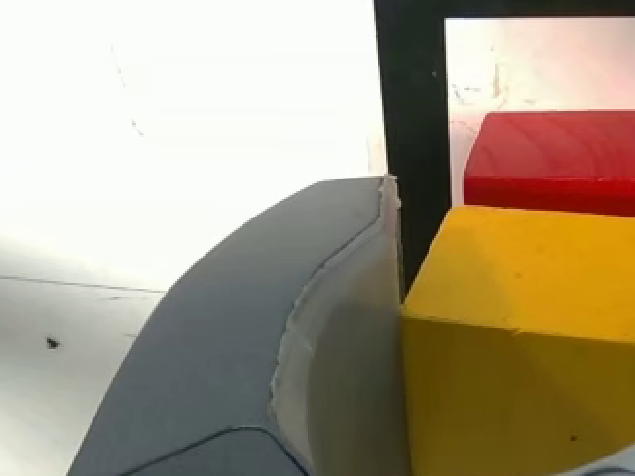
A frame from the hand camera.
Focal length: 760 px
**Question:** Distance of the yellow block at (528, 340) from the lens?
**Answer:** Approx. 10.9 cm

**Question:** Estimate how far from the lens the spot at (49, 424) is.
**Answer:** Approx. 32.7 cm

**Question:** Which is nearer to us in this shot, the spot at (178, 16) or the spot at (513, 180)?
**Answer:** The spot at (513, 180)

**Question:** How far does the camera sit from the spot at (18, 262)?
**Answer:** Approx. 28.2 cm

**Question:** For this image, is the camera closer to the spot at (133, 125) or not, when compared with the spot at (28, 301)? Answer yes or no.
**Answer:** Yes

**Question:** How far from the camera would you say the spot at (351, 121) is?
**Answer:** Approx. 21.1 cm

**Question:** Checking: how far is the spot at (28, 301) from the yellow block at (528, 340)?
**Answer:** Approx. 22.8 cm

